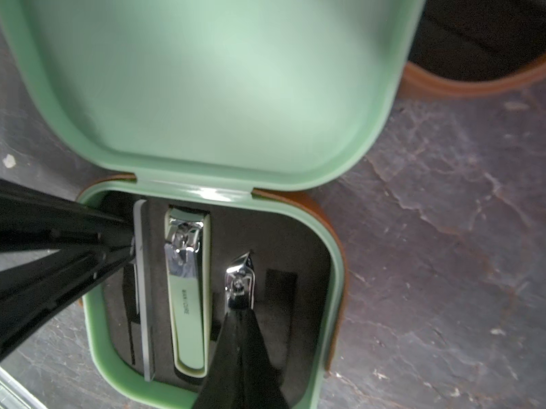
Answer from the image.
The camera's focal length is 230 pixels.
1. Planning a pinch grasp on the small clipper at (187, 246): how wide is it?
0.02 m
